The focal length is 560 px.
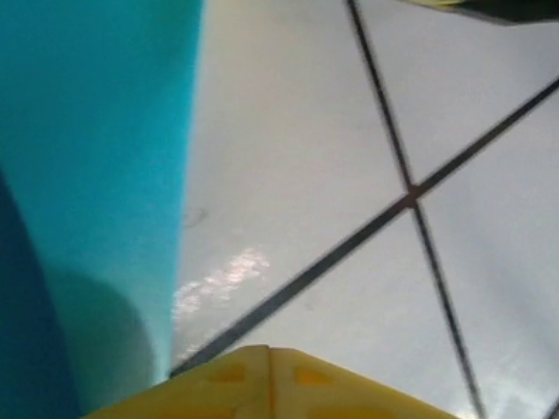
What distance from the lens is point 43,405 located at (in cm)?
9.2

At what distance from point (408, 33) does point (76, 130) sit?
0.302 ft

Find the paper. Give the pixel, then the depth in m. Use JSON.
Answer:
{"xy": [19, 114], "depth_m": 0.087}

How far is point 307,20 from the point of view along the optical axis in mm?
123

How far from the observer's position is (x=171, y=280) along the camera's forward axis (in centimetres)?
10.5

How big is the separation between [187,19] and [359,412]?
75mm

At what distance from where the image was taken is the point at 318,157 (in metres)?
0.127

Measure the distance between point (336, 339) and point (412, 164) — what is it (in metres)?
0.050

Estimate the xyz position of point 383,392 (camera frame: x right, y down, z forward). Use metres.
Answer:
(0.014, 0.024, 0.076)

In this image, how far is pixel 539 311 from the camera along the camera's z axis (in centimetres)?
19.1

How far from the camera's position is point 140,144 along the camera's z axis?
100 mm

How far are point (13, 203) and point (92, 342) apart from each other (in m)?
0.027

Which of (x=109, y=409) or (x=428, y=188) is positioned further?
(x=428, y=188)

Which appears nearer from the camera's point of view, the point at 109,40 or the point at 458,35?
the point at 109,40

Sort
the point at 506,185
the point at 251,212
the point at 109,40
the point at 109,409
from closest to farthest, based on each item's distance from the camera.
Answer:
the point at 109,409, the point at 109,40, the point at 251,212, the point at 506,185

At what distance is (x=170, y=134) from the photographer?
103 mm

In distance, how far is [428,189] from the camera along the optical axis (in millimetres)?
152

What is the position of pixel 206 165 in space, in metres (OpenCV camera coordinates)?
(-0.014, -0.009, 0.109)
